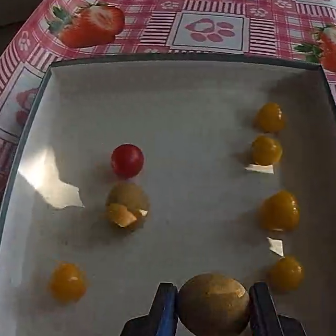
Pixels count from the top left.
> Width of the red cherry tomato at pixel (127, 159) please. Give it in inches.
Roughly 0.8 in.
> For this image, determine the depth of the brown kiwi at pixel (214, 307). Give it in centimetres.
The brown kiwi at pixel (214, 307) sits about 10.6 cm away.
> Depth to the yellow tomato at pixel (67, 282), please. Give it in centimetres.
It's about 15.9 cm away.
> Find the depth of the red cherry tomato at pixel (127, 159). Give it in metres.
The camera is 0.192 m from the red cherry tomato at pixel (127, 159).
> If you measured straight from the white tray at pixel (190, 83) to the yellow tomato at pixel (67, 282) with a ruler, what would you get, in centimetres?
Best guess: 16.6 cm.
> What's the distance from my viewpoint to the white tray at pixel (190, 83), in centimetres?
Somewhere near 23.2 cm.
